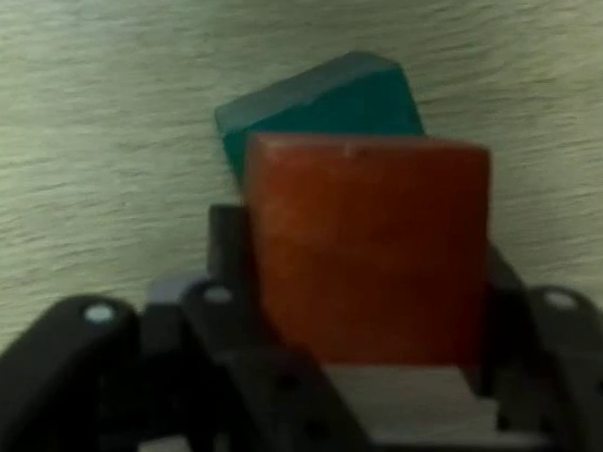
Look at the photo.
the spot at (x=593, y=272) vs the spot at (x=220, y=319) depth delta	17.2 centimetres
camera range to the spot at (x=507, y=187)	27.9 centimetres
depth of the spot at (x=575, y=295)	13.7 centimetres
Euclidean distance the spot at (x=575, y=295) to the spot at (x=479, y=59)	14.4 centimetres
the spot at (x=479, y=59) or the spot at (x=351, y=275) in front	the spot at (x=351, y=275)
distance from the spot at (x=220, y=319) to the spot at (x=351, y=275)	3.0 centimetres
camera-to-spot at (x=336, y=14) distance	25.4 centimetres
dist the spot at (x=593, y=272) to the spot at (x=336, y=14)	12.6 centimetres
